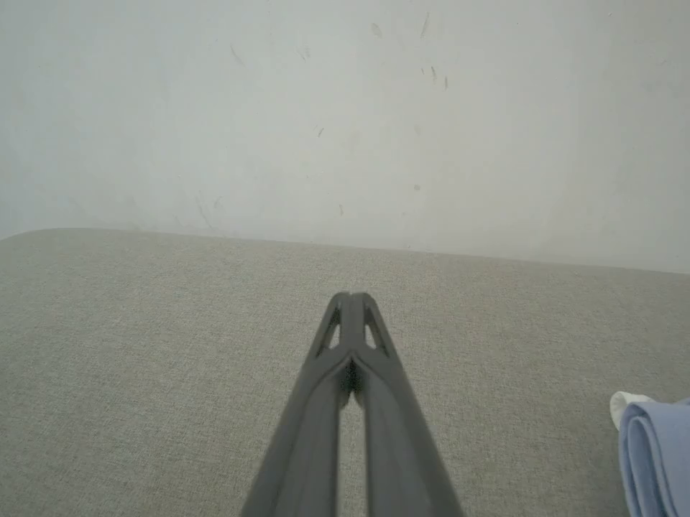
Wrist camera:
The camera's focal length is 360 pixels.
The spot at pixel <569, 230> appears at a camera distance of 567 mm.
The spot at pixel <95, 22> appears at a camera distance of 521 mm.
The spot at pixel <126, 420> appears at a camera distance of 248 mm.
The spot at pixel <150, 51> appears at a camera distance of 531 mm.
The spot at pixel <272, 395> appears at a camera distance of 263 mm.
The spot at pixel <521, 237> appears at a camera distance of 590 mm.
